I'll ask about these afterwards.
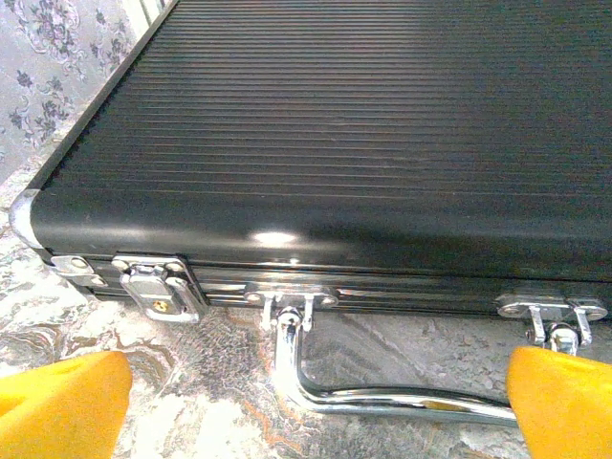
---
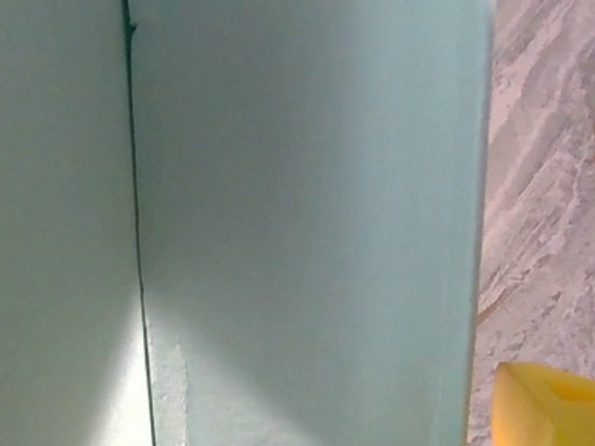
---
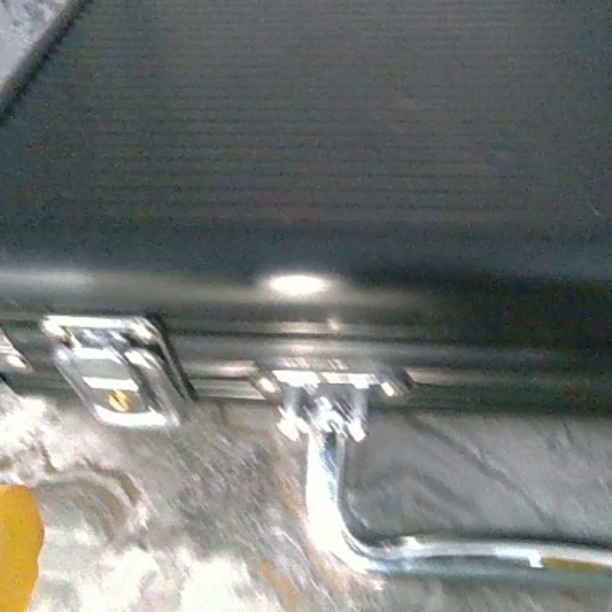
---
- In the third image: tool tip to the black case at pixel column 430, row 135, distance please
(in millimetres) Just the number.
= 89
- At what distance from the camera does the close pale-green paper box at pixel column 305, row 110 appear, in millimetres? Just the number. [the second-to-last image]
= 64
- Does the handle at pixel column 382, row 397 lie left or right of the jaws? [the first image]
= right
